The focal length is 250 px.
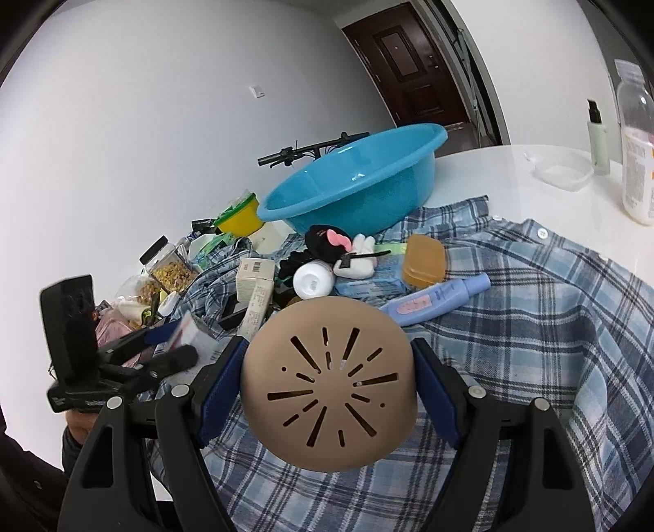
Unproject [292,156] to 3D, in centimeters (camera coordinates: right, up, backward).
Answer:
(-13.3, 47.1, -92.8)

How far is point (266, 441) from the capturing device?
0.086 m

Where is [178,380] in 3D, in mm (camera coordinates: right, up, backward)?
(-115, -83, -159)

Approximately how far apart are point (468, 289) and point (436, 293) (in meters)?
0.029

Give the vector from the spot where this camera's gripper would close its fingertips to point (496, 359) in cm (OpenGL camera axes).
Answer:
(12.2, -2.5, -1.5)

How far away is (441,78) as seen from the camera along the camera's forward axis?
2627mm

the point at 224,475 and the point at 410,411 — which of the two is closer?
the point at 410,411

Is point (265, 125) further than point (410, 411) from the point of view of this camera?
Yes

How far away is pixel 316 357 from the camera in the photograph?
0.317ft

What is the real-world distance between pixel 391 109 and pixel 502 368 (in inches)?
169.35

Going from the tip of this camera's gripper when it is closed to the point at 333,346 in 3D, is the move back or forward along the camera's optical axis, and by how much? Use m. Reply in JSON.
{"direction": "back", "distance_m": 0.031}

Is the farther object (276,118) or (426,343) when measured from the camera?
(276,118)

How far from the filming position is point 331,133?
1846 millimetres

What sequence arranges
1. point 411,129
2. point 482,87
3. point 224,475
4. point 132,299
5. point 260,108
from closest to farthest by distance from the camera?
point 224,475 < point 411,129 < point 132,299 < point 260,108 < point 482,87

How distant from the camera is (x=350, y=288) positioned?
0.260 m

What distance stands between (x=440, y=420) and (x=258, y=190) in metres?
1.268

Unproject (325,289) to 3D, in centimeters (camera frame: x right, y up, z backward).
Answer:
(-0.1, -1.5, -24.4)

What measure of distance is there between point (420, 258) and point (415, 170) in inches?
5.16

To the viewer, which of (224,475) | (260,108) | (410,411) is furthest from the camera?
(260,108)

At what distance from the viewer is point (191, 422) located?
6.0 centimetres

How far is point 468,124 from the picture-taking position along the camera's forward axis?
2914 mm

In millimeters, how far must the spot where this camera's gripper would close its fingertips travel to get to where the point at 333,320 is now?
34

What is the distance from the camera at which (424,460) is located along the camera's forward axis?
0.115m

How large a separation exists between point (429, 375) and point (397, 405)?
0.019 meters

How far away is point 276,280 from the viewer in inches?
13.11

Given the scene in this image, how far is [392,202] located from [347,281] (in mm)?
127

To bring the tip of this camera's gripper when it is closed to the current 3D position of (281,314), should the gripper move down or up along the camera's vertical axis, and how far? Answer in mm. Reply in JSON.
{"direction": "up", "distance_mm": 19}
